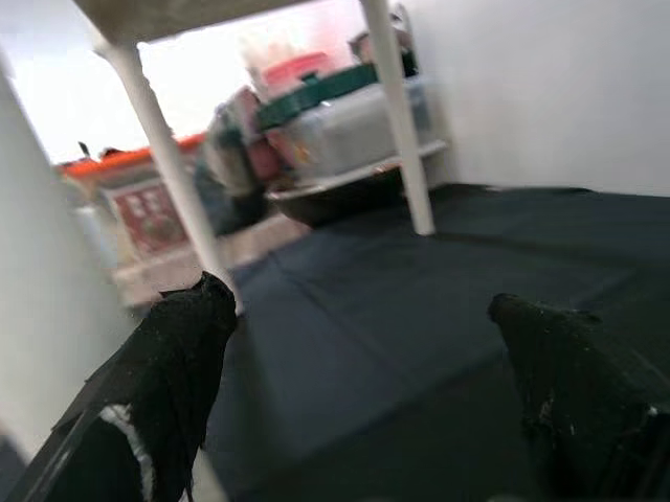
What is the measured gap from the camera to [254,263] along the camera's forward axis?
2.449ft

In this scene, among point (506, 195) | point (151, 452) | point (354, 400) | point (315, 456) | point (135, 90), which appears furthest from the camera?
point (506, 195)

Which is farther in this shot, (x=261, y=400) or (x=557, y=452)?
(x=261, y=400)

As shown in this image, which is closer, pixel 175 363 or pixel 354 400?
pixel 175 363

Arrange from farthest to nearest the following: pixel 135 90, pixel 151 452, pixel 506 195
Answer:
pixel 506 195 → pixel 135 90 → pixel 151 452

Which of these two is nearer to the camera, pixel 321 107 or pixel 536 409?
pixel 536 409

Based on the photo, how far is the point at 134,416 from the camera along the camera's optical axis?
60mm

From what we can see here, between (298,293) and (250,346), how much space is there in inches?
4.84

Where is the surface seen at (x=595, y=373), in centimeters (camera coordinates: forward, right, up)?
(6.8, 4.1, -1.9)

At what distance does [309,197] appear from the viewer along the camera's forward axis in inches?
34.40

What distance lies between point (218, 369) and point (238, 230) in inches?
39.24

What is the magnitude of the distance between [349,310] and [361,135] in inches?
15.99

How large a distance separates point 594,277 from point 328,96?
586mm

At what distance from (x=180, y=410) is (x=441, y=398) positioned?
0.258m

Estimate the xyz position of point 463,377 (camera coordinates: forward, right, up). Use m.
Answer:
(0.313, 0.092, -0.092)

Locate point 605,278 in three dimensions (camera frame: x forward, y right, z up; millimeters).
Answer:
(389, 246, -24)

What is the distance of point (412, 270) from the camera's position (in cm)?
52.8

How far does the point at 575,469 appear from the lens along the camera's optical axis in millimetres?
71

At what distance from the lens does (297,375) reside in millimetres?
373

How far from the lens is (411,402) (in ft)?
0.996

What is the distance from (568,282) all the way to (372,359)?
0.660 ft

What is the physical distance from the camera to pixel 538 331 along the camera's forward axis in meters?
0.085

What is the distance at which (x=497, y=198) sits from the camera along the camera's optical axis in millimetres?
719
